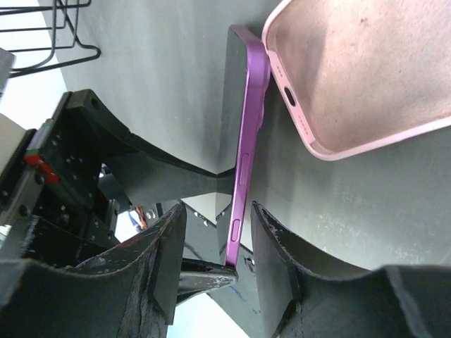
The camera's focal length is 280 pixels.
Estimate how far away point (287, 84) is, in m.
0.141
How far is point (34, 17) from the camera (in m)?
0.510
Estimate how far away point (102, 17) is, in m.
0.298
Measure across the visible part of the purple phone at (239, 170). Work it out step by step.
True size ~ 12.9 cm
Endpoints: (232, 265), (250, 32)
Apparent size = sqrt((250 - 232)**2 + (265 - 32)**2) = 234 px
